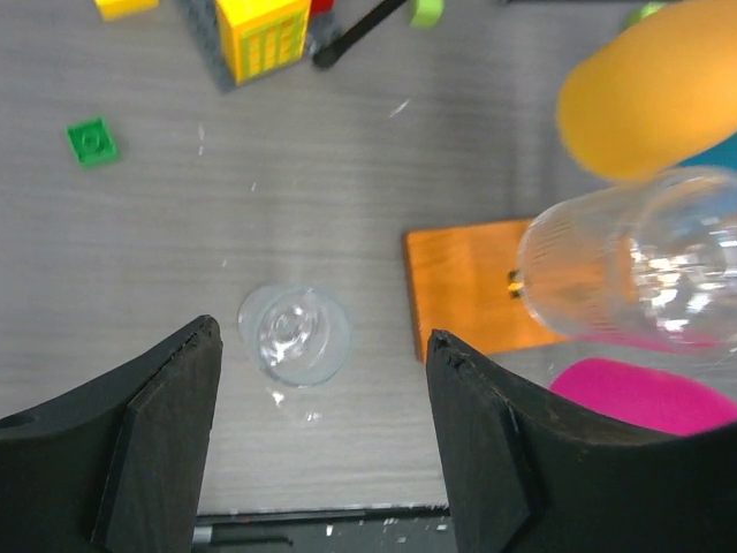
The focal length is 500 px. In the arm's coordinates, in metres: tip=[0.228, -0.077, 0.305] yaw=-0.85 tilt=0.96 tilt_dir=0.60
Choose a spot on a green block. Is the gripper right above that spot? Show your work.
Green block: at (92, 141)
Going straight down, the gripper lands at: (270, 322)
Offset right in the image: about -0.151 m
Offset up in the image: about 0.151 m
Image right, in the arm's axes = (cos(yaw), sin(yaw)) = (cos(-0.85), sin(-0.85)) = (0.660, -0.751)
Image up, in the arm's axes = (-sin(yaw), cos(yaw)) = (0.751, 0.660)
Move = offset right * image right + offset up * image up = -0.151 * (0.660, -0.751) + 0.151 * (0.751, 0.660) = (0.014, 0.213) m
Target = tip + move = (0.228, -0.077) + (0.014, 0.213) = (0.242, 0.136) m
Length of the move = sqrt(0.014^2 + 0.213^2) = 0.213 m
Lined up (within 0.02 m)? 0.213 >= 0.02, so no
